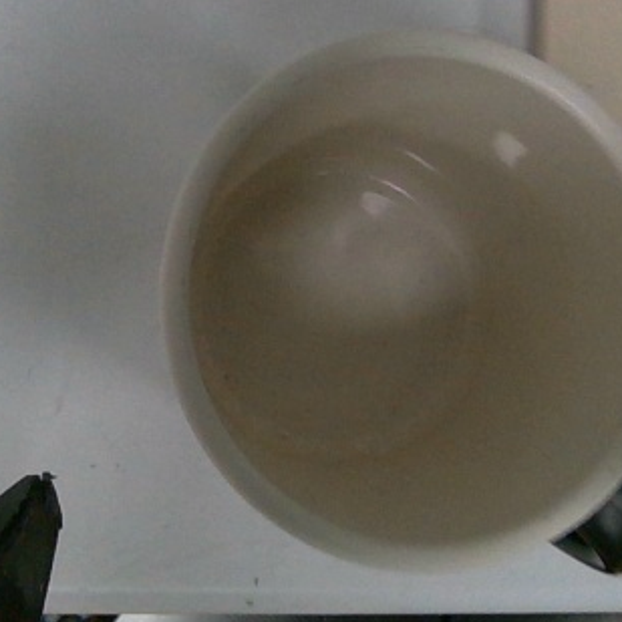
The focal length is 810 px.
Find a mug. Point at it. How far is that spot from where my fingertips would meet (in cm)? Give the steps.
Where the fingertips would meet: at (363, 468), depth ≈ 10.2 cm
Mug: at (421, 266), depth ≈ 22.2 cm
Ahead = object depth - fingertip depth = 22.2 - 10.2 = 12.0 cm
Right of the fingertips ≈ 2.6 cm
Down from the fingertips ≈ -3.0 cm
Distance = sqrt(ahead^2 + right^2 + down^2) = sqrt(12.0^2 + 2.6^2 + (-3.0)^2) = 12.6 cm
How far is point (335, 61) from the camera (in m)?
0.134
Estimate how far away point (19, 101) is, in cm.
21.2
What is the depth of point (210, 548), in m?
0.213
